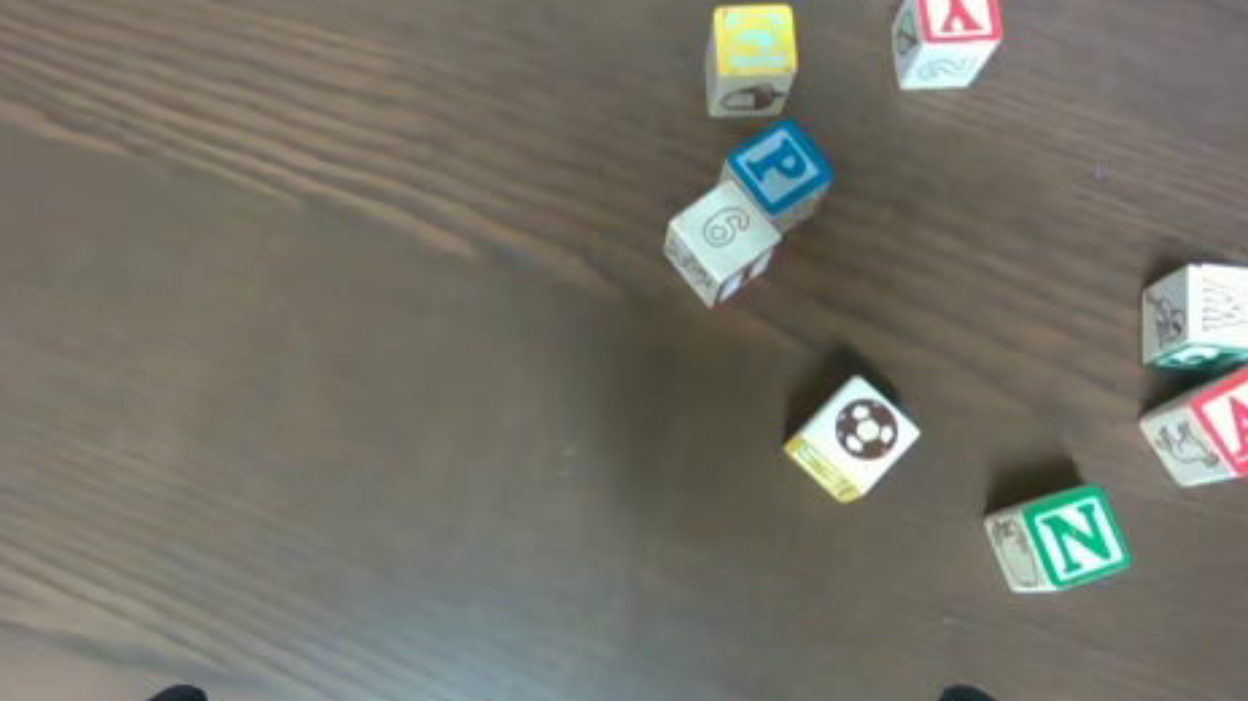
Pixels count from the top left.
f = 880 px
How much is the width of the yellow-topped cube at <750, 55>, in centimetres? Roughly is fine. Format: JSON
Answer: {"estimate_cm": 3}
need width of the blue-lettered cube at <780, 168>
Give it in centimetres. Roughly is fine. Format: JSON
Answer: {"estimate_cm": 4}
